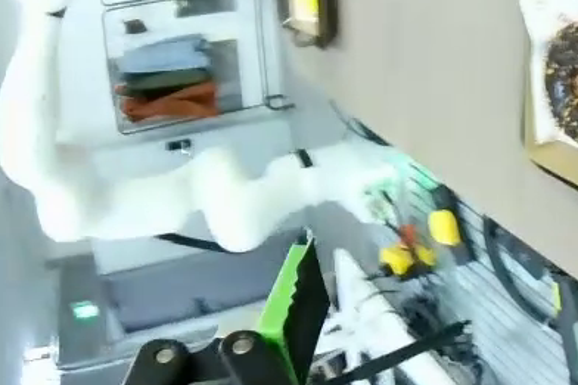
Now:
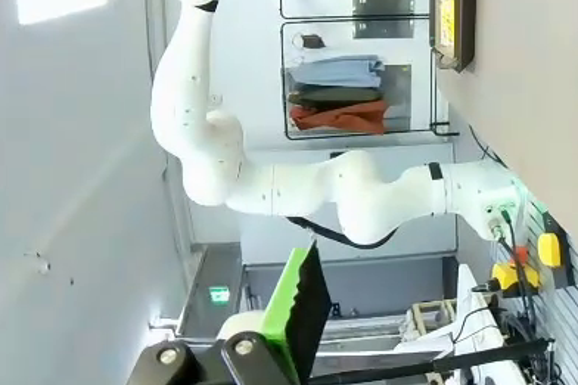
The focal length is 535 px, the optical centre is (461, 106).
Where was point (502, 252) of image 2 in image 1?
[386, 234]
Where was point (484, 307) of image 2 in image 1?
[375, 293]
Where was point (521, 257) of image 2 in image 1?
[409, 237]
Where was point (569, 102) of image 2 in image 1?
[481, 79]
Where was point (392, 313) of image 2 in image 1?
[254, 300]
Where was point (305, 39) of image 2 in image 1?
[127, 24]
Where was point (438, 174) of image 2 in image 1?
[308, 162]
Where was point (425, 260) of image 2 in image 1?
[279, 238]
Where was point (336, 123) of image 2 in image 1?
[169, 110]
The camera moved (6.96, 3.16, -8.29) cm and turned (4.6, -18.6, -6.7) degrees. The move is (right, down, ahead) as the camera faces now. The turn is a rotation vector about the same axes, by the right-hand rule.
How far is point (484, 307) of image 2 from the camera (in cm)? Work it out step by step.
Match in image 1: (375, 293)
Lens distortion: too large to triangulate
Depth ≈ 122.8 cm
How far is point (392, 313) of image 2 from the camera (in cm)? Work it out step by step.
Match in image 1: (254, 300)
Lens distortion: too large to triangulate
Depth ≈ 497.4 cm
